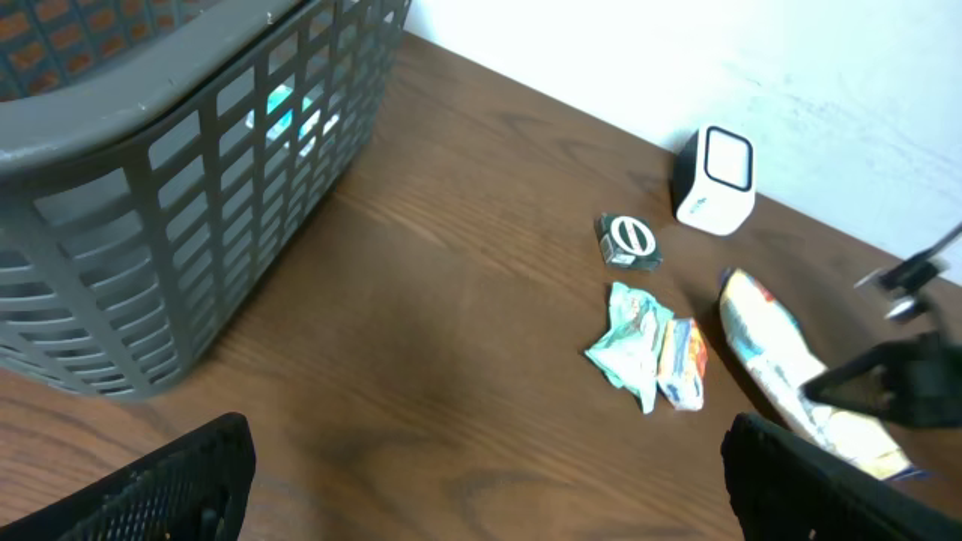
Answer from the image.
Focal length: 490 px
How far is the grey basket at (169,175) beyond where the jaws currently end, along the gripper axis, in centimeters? Around 10.6 centimeters forward.
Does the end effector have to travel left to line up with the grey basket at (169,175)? Yes.
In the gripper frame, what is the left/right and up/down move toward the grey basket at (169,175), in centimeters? Move the gripper 11.6 centimeters left and 2.5 centimeters up.
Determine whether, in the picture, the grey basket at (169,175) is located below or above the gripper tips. In the picture, the grey basket at (169,175) is above the gripper tips.
